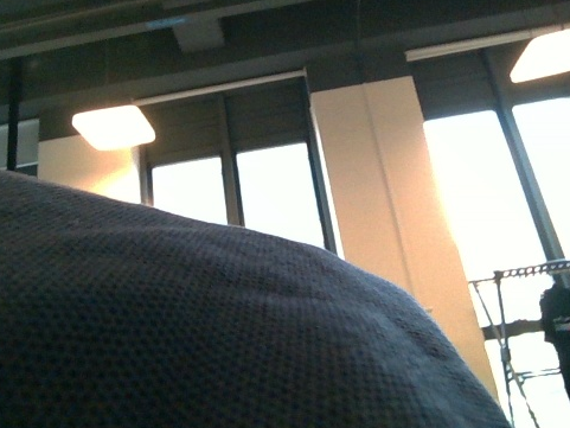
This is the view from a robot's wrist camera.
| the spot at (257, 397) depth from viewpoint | 68 mm |
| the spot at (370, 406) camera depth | 68 mm |
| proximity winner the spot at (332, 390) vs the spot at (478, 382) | The spot at (332, 390) |
